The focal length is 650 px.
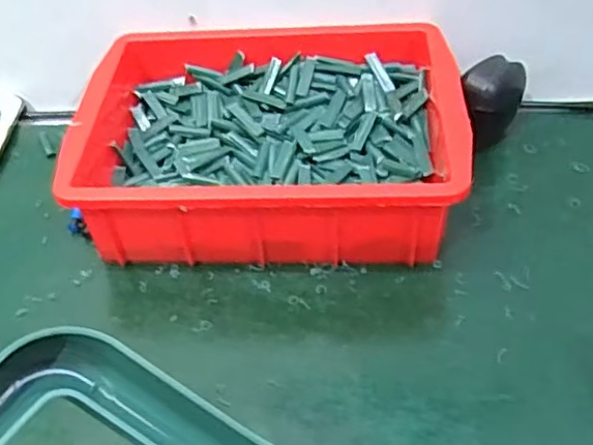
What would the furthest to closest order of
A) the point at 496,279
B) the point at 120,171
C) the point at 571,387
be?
the point at 120,171
the point at 496,279
the point at 571,387

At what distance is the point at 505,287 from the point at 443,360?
66mm

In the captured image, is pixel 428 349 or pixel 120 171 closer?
pixel 428 349

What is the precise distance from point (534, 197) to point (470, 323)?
0.117m

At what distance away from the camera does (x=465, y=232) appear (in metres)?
0.435

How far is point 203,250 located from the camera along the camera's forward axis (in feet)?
1.372

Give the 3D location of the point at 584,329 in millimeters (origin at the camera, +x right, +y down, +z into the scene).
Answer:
(162, 60, 382)

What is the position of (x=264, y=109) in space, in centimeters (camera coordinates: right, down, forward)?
(-2.4, -8.4, 48.1)

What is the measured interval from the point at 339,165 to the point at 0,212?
25.1 centimetres

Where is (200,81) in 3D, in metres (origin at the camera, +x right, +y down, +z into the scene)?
(-0.075, -0.110, 0.503)

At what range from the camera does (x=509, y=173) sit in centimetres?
47.2

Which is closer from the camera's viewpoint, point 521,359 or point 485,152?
point 521,359

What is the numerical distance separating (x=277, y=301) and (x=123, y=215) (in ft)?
0.356

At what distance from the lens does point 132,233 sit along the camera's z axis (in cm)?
40.2

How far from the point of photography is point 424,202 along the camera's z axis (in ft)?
1.218

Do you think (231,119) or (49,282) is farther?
(231,119)

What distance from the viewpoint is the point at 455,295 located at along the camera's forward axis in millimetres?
400

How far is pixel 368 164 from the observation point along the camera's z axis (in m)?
0.450

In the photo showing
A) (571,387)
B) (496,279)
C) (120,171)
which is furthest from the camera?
(120,171)

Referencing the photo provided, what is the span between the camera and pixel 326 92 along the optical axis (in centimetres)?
48.1

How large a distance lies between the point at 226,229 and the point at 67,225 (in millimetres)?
134

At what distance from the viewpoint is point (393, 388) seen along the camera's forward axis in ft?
1.184

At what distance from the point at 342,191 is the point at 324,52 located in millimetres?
165
